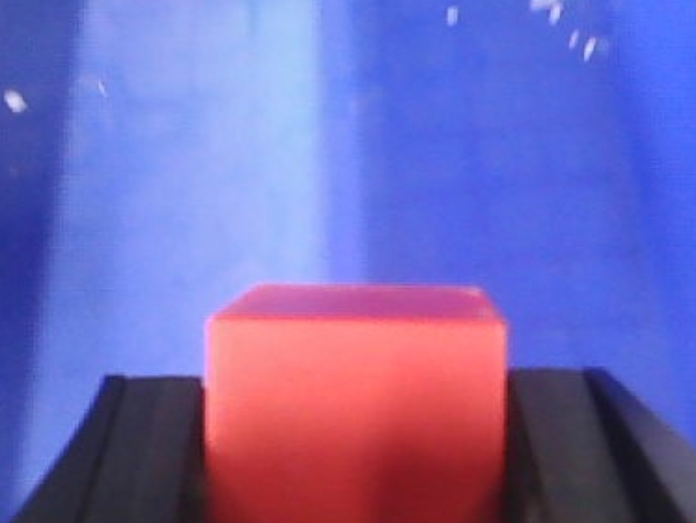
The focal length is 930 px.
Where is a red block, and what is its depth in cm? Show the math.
Pixel: (355, 404)
Edge pixels: (206, 447), (503, 453)
Size in pixels = √((503 - 206)² + (453 - 447)²) = 297 px
Real size ≈ 3.3 cm
Depth = focal length · real size / size in pixels = 930 · 3.3 / 297 = 10.3 cm
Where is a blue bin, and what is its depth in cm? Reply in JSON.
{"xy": [125, 47], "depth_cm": 44.5}
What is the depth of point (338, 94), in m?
0.417
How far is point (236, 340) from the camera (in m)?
0.102
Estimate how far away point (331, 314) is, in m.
0.104
